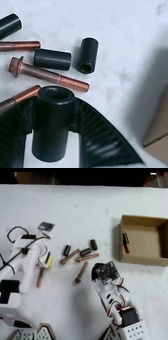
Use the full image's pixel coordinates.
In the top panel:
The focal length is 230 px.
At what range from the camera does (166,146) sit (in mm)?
185

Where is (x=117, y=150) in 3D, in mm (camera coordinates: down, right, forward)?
(26, 13, 93)

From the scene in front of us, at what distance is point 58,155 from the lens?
13.4 cm

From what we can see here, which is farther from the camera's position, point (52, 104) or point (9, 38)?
point (9, 38)

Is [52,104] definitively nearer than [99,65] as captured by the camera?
Yes

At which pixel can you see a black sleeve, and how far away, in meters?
[51,128], 0.123 meters

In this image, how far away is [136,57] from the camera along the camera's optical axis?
25.7 cm

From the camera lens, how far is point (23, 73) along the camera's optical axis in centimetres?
20.0

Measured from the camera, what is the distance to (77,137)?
192 millimetres

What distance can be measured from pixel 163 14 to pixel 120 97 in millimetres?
150

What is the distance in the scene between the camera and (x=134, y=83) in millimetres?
238

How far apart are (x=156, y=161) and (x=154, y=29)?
0.16 meters

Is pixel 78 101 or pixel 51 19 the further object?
pixel 51 19

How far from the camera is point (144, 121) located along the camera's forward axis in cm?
21.8

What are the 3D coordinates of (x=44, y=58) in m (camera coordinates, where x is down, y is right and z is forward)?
(-0.023, -0.035, 0.206)

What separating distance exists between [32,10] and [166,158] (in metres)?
0.20

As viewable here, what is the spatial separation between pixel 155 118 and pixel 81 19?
0.13m

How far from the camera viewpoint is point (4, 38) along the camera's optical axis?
22.2 cm
